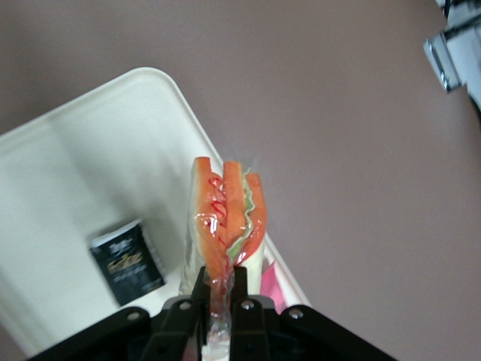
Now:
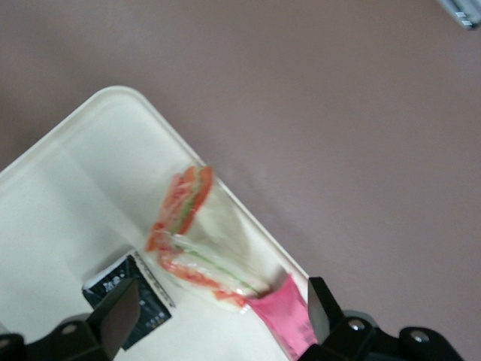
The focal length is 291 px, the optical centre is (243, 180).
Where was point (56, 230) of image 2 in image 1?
[69, 188]
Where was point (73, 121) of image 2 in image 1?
[103, 90]
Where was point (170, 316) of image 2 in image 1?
[163, 283]
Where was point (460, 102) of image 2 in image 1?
[429, 147]
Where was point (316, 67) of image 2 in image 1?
[325, 92]
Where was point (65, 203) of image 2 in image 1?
[81, 165]
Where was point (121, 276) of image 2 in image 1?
[128, 241]
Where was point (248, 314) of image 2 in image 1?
hidden
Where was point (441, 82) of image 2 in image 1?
[419, 128]
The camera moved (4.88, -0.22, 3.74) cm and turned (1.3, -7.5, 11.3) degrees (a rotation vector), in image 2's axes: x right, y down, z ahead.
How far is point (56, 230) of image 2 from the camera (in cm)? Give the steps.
Same point in image 1: (69, 188)
Lens distortion: small
Corrected for the turn = (69, 188) rotated by (-1.3, 7.5, -11.3) degrees = (122, 222)
Shift in x = 122 - 56 = 66 px
Pixels from centre = 122 - 243 = -121 px
Depth = (focal length * move right - pixels from centre * move ahead) / shift = (291 * 4.88 - (-121) * 3.74) / 66 = (1420.08 - (-452.54)) / 66 = 1872.62 / 66 = 28.4 cm
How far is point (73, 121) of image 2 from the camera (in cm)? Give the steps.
Same point in image 1: (103, 90)
Lens distortion: small
Corrected for the turn = (103, 90) rotated by (-1.3, 7.5, -11.3) degrees = (135, 126)
Shift in x = 135 - 73 = 62 px
Pixels from centre = 135 - 243 = -108 px
Depth = (focal length * move right - pixels from centre * move ahead) / shift = (291 * 4.88 - (-108) * 3.74) / 62 = (1420.08 - (-403.92)) / 62 = 1824 / 62 = 29.4 cm
